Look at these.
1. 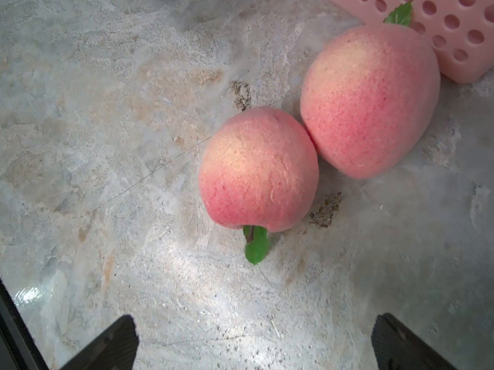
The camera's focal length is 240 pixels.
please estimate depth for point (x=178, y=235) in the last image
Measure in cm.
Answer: Approximately 20.1 centimetres.
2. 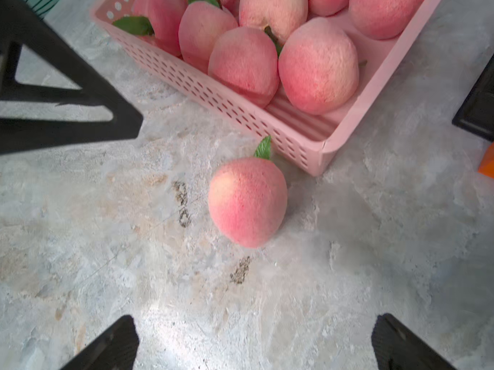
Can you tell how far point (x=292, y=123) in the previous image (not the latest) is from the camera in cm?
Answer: Close to 13.9 centimetres.
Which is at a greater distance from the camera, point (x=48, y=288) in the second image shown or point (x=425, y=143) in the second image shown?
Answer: Point (x=48, y=288) in the second image shown, it's more distant.
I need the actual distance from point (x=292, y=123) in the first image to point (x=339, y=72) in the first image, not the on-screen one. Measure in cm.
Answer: 3.3 centimetres
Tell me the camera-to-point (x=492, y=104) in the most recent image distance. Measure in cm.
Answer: Its depth is about 20.3 centimetres.
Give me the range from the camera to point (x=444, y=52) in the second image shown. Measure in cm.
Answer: Its depth is about 26.5 centimetres.
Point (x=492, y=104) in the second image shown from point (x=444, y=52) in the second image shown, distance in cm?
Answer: Close to 9.6 centimetres.
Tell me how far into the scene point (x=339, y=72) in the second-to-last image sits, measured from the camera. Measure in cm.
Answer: 12.6 centimetres or so.
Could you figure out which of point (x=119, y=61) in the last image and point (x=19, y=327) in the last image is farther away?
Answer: I'd go with point (x=119, y=61) in the last image.
